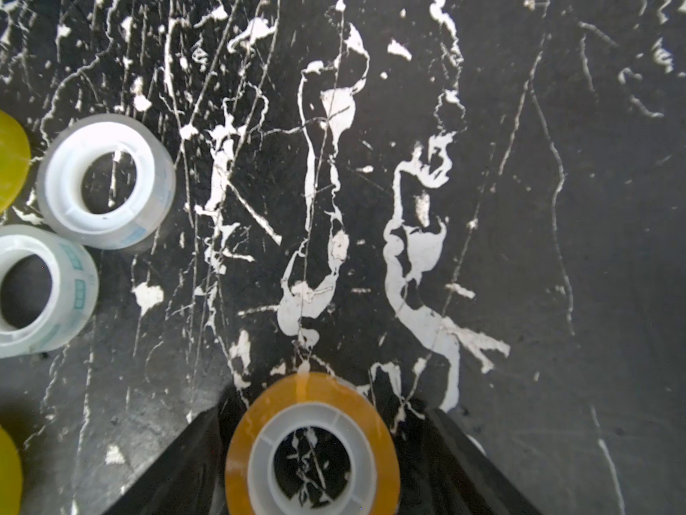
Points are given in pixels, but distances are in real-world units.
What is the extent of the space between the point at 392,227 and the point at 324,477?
8.4cm

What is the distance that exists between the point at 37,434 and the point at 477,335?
15.7cm

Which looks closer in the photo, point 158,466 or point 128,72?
point 158,466

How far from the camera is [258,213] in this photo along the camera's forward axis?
0.352 feet

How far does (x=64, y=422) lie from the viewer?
9.1 cm

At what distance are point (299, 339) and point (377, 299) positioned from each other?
0.03m

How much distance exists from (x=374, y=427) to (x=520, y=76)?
5.47 inches

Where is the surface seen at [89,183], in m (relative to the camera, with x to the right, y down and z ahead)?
(-0.098, -0.027, 0.104)

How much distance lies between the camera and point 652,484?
104 mm

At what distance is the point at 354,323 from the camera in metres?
0.10

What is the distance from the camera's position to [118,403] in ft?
0.31

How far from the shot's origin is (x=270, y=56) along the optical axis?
11.8cm

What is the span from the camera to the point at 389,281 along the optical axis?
107 millimetres

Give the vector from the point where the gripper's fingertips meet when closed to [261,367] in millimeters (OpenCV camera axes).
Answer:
(-22, -16, 5)

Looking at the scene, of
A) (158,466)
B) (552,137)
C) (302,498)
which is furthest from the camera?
(552,137)

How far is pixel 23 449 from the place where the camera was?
0.09 metres

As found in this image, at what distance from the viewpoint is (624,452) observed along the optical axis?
0.345ft

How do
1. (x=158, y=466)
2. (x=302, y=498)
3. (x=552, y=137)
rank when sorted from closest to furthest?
(x=158, y=466) < (x=302, y=498) < (x=552, y=137)

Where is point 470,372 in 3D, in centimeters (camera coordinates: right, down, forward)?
(4.4, 3.8, 10.5)

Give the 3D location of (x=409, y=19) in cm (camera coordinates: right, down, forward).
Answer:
(2.7, -9.3, 12.5)

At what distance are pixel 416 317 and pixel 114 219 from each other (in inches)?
4.43

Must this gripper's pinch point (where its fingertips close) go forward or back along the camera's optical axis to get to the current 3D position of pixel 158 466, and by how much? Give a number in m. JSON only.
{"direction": "back", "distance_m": 0.030}

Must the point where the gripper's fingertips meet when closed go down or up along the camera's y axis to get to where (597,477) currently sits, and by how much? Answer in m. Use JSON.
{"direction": "down", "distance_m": 0.018}

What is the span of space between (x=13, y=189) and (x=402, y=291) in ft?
0.50

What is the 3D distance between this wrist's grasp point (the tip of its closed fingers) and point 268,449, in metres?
0.02

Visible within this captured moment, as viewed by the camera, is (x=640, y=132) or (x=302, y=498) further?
(x=640, y=132)
